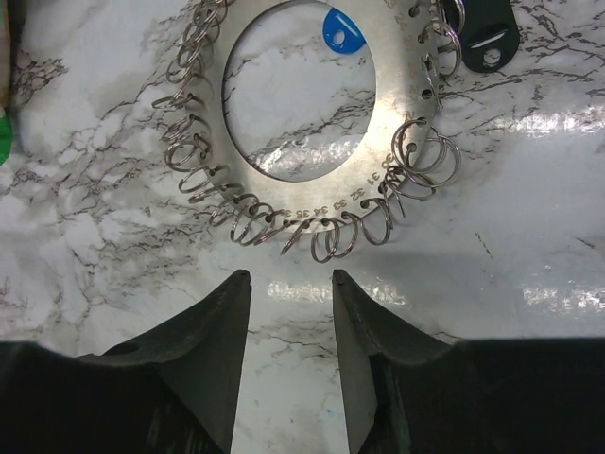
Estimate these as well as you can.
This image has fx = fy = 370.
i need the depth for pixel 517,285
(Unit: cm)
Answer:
15.9 cm.
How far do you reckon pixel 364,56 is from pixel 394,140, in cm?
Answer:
4.2 cm.
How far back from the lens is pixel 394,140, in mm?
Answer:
168 mm.
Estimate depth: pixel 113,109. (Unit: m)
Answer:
0.244 m.
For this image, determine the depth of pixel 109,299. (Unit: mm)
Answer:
280 mm.
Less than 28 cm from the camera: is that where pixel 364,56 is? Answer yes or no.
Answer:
Yes.
